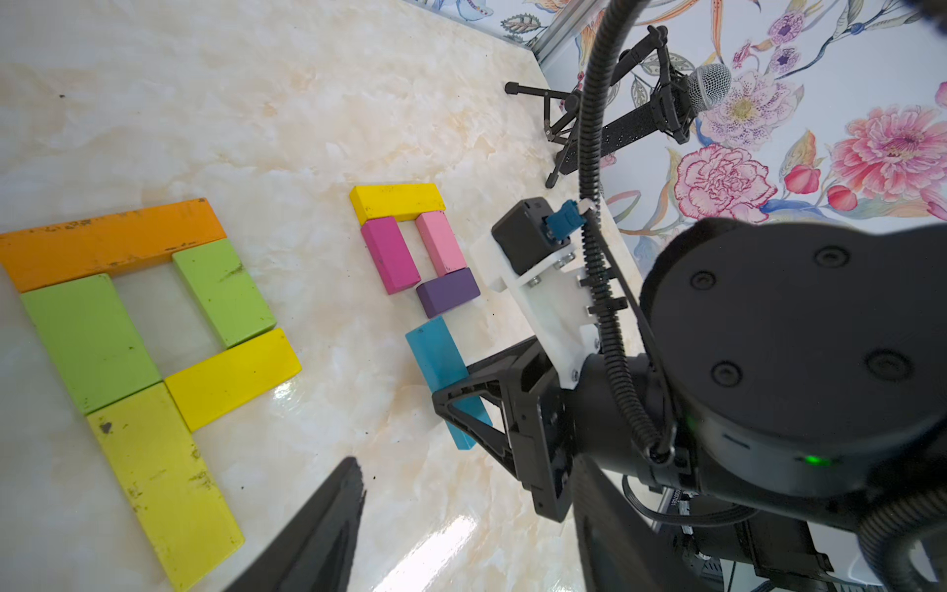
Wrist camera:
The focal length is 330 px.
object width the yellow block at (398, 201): 33mm
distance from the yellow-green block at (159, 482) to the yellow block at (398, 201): 232mm
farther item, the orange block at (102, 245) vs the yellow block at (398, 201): the yellow block
